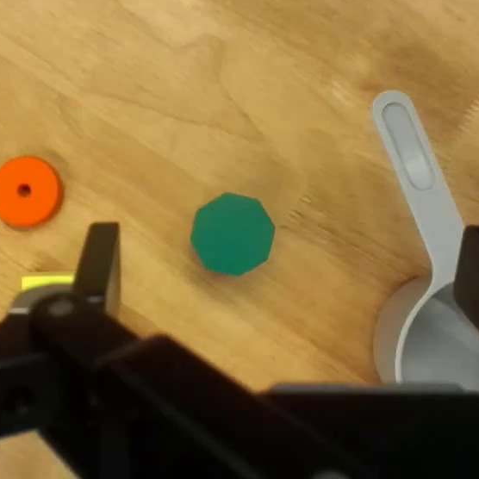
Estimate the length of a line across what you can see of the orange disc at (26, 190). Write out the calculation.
Real size: about 3.7 cm
Endpoints: (26, 156), (26, 227)
Apparent size = 227 - 156 = 71 px
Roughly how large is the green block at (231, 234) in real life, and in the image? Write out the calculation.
Real size: about 3.7 cm
Endpoints: (197, 254), (267, 214)
Apparent size = sqrt((267 - 197)^2 + (254 - 214)^2) = 81 px
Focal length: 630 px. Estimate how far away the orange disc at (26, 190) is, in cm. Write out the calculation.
Distance from the camera = focal length * real size / apparent size = 630 * 3.7 / 71 = 32.8 cm
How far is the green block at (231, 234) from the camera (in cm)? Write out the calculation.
Distance from the camera = focal length * real size / apparent size = 630 * 3.7 / 81 = 28.8 cm
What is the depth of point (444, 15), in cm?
34.0
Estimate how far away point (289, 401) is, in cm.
9.3
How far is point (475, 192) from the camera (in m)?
0.33
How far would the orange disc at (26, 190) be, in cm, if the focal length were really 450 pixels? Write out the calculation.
Distance from the camera = focal length * real size / apparent size = 450 * 3.7 / 71 = 23.5 cm
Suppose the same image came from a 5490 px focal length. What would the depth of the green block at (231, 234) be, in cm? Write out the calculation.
Distance from the camera = focal length * real size / apparent size = 5490 * 3.7 / 81 = 250.8 cm
